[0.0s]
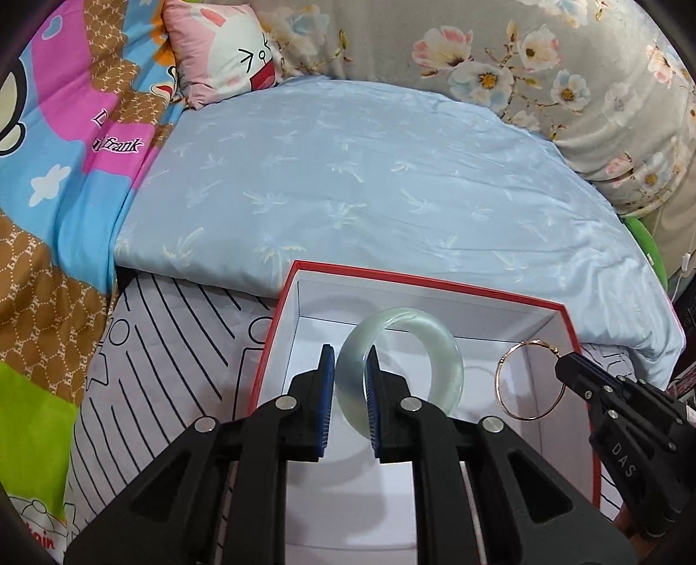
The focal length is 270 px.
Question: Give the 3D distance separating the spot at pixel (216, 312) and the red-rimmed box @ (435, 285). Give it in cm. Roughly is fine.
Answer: 17

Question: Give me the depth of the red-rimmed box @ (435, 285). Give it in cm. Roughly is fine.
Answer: 18

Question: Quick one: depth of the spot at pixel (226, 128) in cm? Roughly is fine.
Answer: 37

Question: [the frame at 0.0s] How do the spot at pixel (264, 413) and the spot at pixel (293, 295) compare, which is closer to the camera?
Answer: spot at pixel (264, 413)

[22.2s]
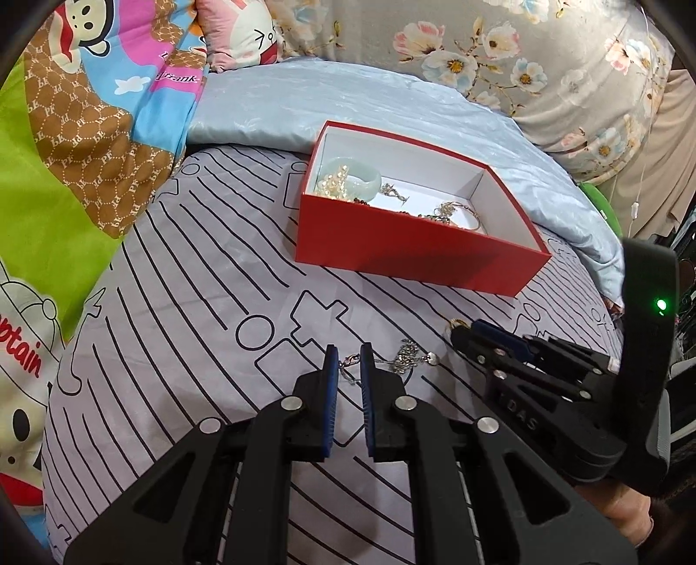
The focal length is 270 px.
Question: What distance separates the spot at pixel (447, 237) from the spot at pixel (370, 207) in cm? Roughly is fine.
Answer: 6

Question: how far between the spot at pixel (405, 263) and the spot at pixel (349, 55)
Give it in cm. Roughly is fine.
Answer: 102

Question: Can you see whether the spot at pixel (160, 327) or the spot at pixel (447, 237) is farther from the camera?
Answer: spot at pixel (447, 237)

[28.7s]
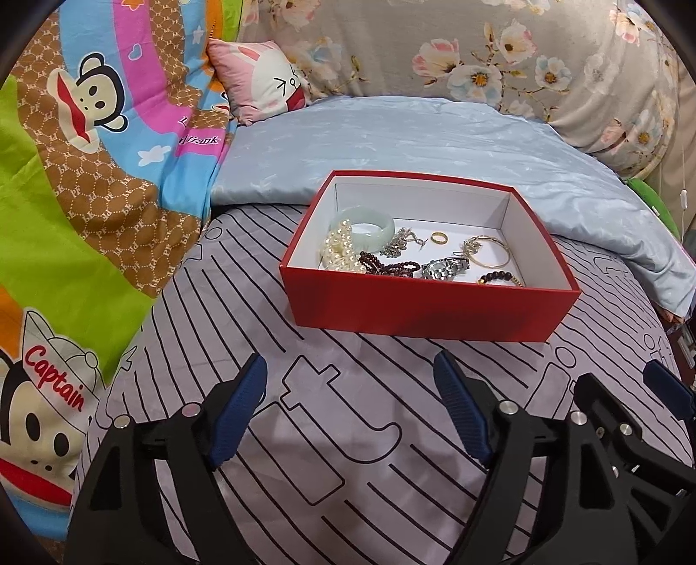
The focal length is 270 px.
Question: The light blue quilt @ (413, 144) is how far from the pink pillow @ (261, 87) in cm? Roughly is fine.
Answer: 56

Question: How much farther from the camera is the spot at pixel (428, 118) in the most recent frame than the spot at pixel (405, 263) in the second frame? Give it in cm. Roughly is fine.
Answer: 47

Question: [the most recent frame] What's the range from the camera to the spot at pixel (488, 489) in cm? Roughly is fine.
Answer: 4

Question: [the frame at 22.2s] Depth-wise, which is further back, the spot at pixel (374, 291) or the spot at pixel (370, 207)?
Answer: spot at pixel (374, 291)

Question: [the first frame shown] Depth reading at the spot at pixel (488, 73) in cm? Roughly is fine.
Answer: 57

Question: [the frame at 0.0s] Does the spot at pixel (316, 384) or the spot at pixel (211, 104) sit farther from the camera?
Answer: spot at pixel (211, 104)

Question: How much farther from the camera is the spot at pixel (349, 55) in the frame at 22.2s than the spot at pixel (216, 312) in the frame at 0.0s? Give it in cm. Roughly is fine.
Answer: 56

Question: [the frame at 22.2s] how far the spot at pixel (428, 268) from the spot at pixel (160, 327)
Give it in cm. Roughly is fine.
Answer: 21

